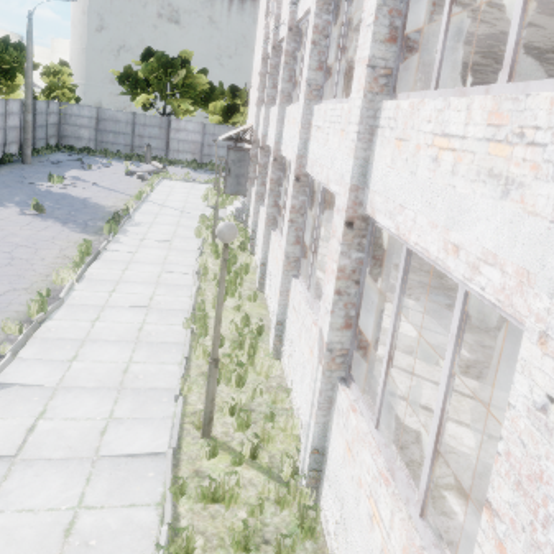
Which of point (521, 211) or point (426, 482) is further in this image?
point (426, 482)

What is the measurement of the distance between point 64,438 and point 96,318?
472 centimetres

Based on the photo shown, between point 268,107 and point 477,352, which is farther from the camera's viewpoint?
point 268,107

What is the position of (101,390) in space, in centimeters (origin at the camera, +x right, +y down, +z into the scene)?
(-296, 193, 988)

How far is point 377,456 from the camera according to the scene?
17.5 feet

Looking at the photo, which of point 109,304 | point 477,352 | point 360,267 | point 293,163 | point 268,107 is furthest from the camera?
point 268,107

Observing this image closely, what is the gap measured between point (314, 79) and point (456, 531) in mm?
8036

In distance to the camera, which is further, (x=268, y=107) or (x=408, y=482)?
(x=268, y=107)

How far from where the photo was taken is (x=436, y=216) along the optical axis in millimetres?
4117

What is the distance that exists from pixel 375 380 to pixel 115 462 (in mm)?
3942

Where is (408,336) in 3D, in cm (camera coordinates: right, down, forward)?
(268, 117, 1037)

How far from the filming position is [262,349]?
1164cm

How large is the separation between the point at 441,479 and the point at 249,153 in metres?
20.7

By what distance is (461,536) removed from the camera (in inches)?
209

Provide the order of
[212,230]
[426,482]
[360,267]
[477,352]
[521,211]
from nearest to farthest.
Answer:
[521,211], [426,482], [360,267], [477,352], [212,230]

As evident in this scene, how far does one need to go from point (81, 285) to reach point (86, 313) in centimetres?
203

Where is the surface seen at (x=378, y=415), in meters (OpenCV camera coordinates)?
(1.11, 1.45, 5.57)

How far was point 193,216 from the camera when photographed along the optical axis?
25.6m

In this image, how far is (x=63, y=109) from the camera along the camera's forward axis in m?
46.3

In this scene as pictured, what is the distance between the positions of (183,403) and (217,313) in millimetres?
2361

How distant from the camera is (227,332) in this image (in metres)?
12.8

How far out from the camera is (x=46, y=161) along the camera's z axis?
37.2m

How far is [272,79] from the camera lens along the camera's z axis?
60.4ft
